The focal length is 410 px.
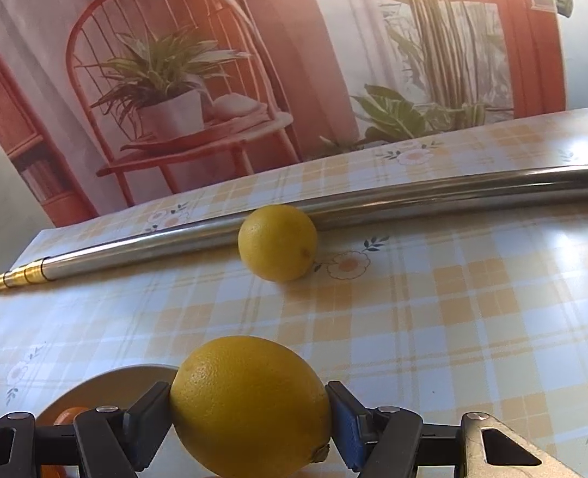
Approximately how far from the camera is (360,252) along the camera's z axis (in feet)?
1.006

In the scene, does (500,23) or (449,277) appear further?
(500,23)

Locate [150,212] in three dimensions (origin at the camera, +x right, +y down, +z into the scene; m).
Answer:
(-0.179, -0.036, 0.492)

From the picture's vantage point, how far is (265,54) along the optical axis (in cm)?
66.0

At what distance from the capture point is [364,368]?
224 mm

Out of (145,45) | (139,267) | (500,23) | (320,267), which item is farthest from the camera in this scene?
(145,45)

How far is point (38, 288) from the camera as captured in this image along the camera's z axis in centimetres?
43.4

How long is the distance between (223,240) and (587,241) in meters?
0.295

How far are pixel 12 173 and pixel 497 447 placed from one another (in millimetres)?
1419

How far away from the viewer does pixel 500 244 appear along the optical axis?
0.266 meters

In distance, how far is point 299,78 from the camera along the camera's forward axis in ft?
2.237

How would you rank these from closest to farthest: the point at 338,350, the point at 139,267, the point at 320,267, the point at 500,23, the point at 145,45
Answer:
the point at 338,350 < the point at 320,267 < the point at 139,267 < the point at 500,23 < the point at 145,45

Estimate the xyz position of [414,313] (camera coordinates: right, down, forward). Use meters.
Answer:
(0.076, 0.045, 0.245)

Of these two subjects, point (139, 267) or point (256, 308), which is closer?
point (256, 308)

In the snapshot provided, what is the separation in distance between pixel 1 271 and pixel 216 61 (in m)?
1.070

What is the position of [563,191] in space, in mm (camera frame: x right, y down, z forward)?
(210, -44, 266)

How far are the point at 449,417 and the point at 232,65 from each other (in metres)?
0.666

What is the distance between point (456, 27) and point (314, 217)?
47.1cm

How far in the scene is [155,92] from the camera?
2.409 feet

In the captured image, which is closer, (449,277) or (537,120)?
(449,277)

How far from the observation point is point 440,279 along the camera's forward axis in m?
0.260

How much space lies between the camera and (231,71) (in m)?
0.690

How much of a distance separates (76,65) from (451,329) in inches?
32.64
